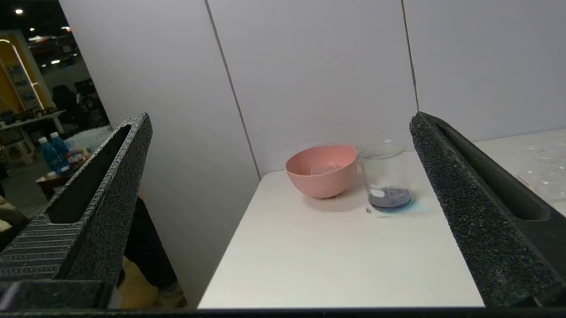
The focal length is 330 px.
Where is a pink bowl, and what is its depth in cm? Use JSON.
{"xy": [320, 158], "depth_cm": 73.1}
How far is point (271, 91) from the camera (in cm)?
78.4
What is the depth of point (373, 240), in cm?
50.8
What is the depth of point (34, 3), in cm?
364.6
